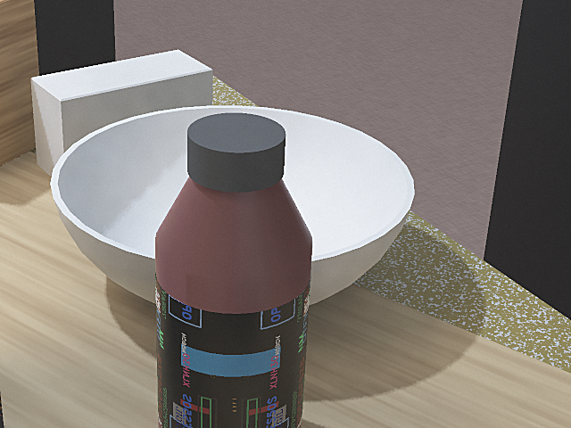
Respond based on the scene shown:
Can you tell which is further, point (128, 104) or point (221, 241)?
point (128, 104)

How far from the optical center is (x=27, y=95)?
57.4cm

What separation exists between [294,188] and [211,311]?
20.4 cm

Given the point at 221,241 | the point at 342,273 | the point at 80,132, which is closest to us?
the point at 221,241

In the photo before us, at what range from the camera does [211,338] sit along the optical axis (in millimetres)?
330

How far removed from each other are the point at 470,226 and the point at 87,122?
1.406 metres

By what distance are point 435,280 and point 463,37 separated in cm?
239.1

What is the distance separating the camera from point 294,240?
12.97 inches

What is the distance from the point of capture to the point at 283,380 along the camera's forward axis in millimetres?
346

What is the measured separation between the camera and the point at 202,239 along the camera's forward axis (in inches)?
12.64

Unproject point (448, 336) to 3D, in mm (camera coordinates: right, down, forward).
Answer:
(68, 52, 447)

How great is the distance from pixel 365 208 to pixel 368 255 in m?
0.076

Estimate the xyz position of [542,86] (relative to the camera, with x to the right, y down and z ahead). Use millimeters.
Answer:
(204, -102, 848)

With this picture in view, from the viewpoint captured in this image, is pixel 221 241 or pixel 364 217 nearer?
pixel 221 241

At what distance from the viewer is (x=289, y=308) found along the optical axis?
0.334 metres

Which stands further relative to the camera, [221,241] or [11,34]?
[11,34]

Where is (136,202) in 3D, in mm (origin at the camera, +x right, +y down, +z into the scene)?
(-71, -5, 506)

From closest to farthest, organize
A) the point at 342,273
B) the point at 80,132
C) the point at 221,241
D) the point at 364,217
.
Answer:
the point at 221,241
the point at 342,273
the point at 364,217
the point at 80,132

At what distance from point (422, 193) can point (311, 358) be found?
1572mm

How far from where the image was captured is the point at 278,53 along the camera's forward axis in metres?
2.624

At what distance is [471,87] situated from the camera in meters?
2.471

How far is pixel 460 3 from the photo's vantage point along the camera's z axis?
3.060m

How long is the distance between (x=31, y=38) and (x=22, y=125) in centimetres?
4.7
